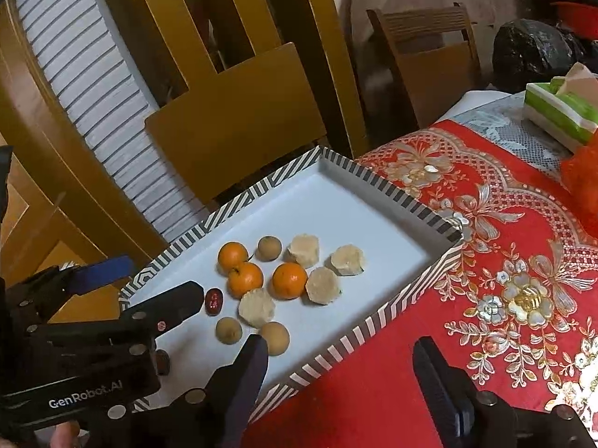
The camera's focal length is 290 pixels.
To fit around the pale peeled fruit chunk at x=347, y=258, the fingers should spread 32 mm.
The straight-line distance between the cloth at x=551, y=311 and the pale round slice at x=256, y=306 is 265 mm.
